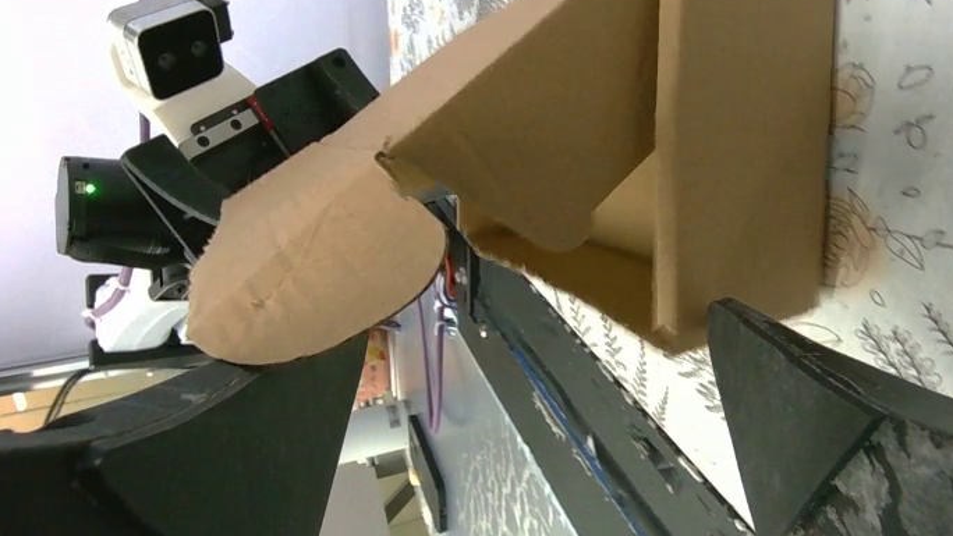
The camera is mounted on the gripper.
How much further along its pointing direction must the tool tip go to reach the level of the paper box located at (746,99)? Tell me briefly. 4.0 cm in the pointing direction.
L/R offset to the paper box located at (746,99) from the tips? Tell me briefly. 5.2 cm to the right, more or less.
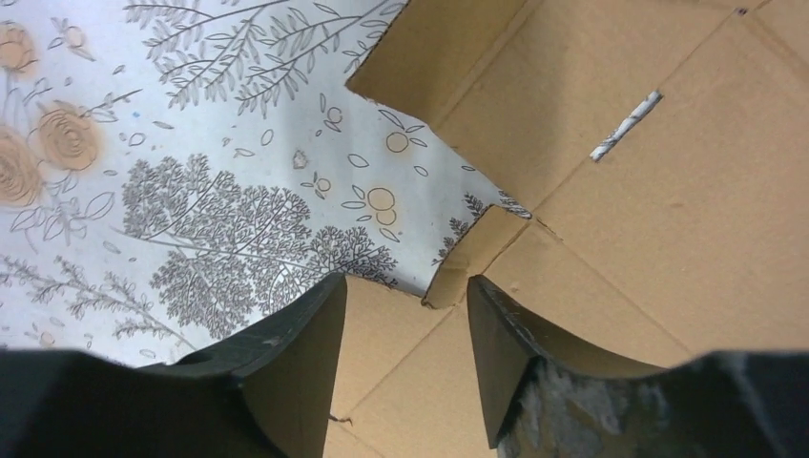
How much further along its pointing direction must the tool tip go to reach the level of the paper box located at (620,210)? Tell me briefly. 2.7 cm in the pointing direction.
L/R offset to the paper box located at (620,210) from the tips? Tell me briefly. 8.2 cm to the right, more or less.
